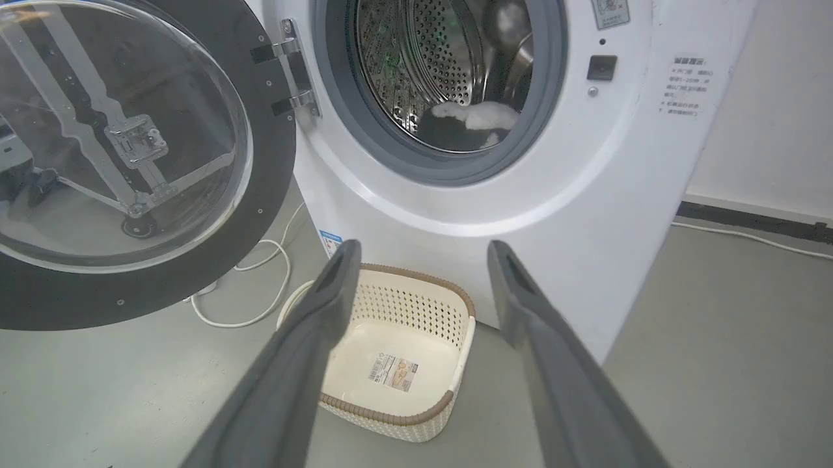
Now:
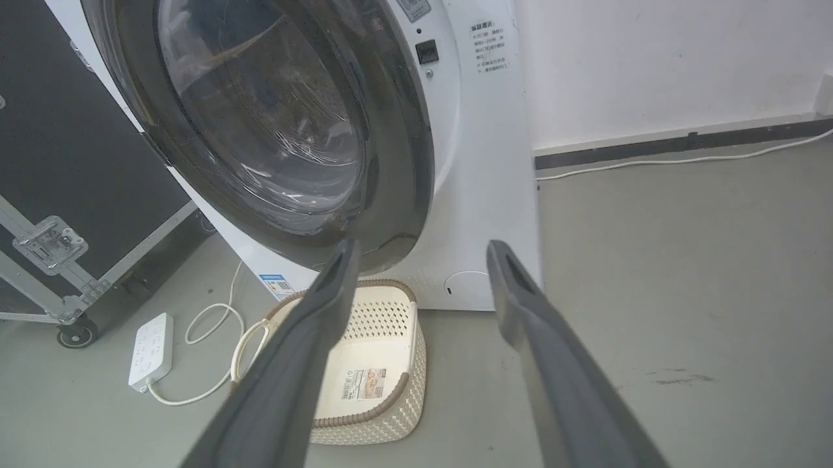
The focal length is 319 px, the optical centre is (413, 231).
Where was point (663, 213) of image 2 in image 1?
[760, 301]
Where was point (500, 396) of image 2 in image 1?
[528, 437]
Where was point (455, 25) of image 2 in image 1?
[655, 50]
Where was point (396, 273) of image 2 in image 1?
[458, 278]
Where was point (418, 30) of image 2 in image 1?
[602, 40]
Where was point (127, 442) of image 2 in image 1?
[161, 345]
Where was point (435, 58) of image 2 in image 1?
[607, 78]
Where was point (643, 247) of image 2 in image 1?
[727, 333]
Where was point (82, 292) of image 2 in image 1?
[153, 192]
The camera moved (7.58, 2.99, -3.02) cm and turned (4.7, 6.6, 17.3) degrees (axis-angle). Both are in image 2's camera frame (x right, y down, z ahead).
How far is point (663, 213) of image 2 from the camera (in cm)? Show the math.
Same point in image 1: (760, 301)
Lens distortion: too large to triangulate
Depth by eye ≈ 68.8 cm
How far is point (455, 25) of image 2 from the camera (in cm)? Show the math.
Same point in image 1: (655, 50)
Lens distortion: too large to triangulate
Depth by eye ≈ 30.9 cm
